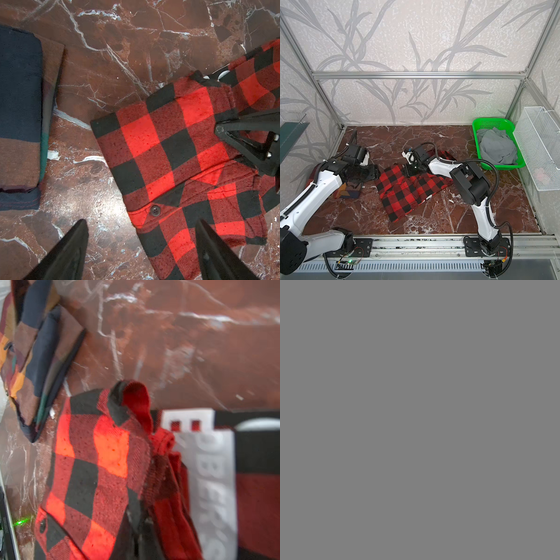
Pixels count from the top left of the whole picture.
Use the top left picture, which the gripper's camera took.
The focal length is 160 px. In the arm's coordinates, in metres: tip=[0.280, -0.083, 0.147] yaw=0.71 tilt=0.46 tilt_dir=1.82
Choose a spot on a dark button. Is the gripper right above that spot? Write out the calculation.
Dark button: pixel (155, 210)
Where the gripper would land: (121, 177)
Gap right in the picture ≈ 0.041 m
Gap up in the picture ≈ -0.042 m
Picture right, in the arm's axes = (cos(yaw), sin(yaw)) = (cos(0.71), sin(0.71)) = (0.758, 0.652)
Picture up, in the arm's axes = (-sin(yaw), cos(yaw)) = (-0.652, 0.758)
Move = gap right · picture right + gap up · picture up = 0.041 · (0.758, 0.652) + (-0.042) · (-0.652, 0.758) = (0.058, -0.005) m
Target = tip + move = (0.280, -0.083) + (0.058, -0.005) = (0.338, -0.088) m
Length of the move = √(0.058² + (-0.005)²) = 0.058 m
Lined up (within 0.02 m)? 0.058 ≥ 0.02, so no
